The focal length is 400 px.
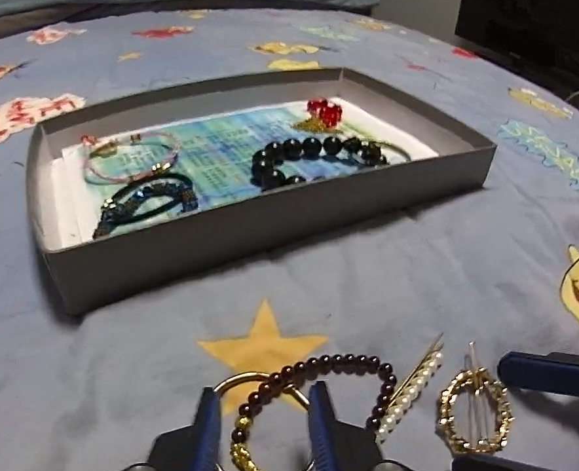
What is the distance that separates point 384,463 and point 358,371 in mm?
82

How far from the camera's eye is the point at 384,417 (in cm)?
14.1

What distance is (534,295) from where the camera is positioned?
198 millimetres

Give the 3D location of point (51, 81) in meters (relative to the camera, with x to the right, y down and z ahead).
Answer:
(-0.313, -0.222, 0.450)

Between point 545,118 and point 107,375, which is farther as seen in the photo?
point 545,118

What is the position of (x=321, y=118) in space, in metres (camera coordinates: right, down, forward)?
(0.029, -0.105, 0.350)

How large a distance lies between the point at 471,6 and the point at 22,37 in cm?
172.8

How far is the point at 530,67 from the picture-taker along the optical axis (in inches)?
52.59

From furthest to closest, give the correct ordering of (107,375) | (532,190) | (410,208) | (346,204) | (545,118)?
(545,118), (532,190), (410,208), (346,204), (107,375)

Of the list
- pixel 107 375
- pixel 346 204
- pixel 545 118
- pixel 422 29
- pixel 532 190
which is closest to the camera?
pixel 107 375

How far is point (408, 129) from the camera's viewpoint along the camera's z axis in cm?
34.1

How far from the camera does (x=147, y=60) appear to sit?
52.1 cm

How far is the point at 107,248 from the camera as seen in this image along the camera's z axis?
149 millimetres

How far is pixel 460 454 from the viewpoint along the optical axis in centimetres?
13.4

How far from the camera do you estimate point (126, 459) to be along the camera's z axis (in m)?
0.112

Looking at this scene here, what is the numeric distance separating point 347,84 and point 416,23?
1938mm

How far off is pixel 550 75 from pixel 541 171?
52.74 inches

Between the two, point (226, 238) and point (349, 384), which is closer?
point (349, 384)

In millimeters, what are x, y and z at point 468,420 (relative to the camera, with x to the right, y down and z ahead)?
(77, 75, 145)

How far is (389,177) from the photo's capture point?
21.7 centimetres

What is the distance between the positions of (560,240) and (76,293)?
29.8 centimetres

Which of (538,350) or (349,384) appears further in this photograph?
(538,350)

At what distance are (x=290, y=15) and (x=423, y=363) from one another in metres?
1.082
